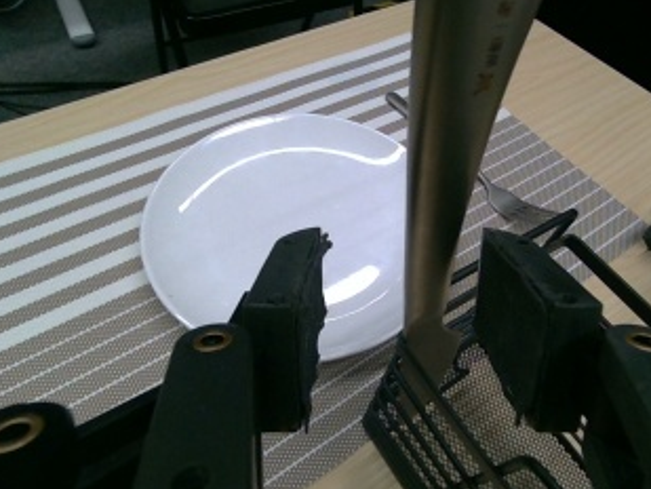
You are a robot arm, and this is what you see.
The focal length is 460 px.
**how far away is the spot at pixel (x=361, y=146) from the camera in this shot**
That's 34.7 centimetres.

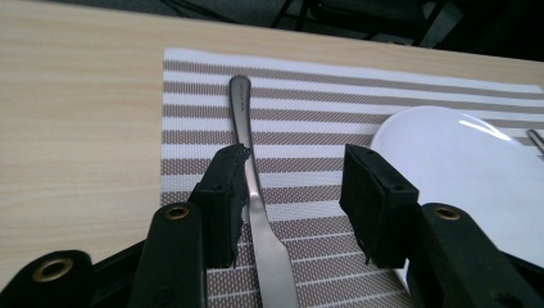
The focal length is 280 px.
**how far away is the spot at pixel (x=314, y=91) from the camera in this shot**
That's 24.3 centimetres.

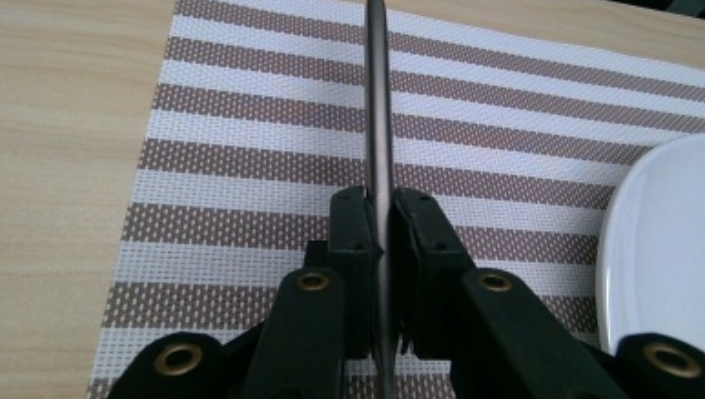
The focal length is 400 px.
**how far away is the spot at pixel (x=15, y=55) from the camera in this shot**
That's 12.4 centimetres.

